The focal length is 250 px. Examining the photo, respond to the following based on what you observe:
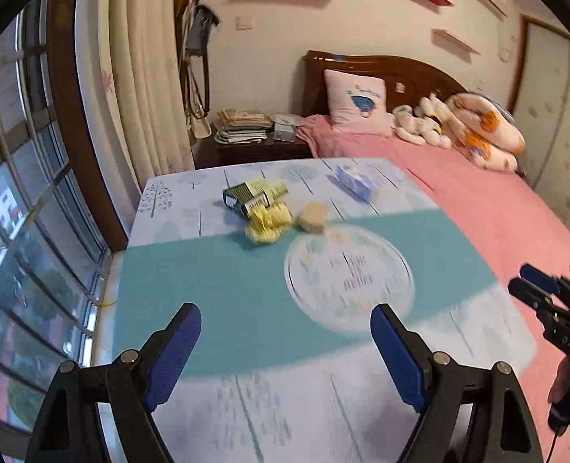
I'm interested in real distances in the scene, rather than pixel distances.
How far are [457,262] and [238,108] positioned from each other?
1.310 meters

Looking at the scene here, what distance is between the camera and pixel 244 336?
0.270 metres

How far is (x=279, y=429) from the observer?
190mm

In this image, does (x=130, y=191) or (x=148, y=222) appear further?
(x=130, y=191)

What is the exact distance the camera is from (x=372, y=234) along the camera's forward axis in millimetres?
414

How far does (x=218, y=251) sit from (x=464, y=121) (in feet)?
5.906

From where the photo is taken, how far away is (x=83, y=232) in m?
0.584

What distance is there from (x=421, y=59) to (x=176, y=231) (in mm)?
1893

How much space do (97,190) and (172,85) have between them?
420 mm

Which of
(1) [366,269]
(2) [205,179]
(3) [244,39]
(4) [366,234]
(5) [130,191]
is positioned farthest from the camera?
(3) [244,39]

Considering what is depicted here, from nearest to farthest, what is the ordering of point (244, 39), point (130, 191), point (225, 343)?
1. point (225, 343)
2. point (130, 191)
3. point (244, 39)

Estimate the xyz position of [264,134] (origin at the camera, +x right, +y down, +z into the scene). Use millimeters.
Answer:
(-97, -465, 1115)

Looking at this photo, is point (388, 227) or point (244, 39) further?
point (244, 39)

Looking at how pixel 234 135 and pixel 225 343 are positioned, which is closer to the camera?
pixel 225 343

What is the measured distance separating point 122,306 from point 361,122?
1250 millimetres

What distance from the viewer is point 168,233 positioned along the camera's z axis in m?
0.386

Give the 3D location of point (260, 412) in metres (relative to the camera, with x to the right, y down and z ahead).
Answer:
(-0.025, 0.187, 0.203)

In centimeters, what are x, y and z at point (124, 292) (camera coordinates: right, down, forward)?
(-23.5, 8.6, 29.4)

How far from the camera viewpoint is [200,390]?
0.214m

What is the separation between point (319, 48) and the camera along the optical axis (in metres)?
1.124

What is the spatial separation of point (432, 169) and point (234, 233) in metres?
1.006

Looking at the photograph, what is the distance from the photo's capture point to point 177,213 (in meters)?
0.427

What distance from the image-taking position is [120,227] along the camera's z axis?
68.5 centimetres
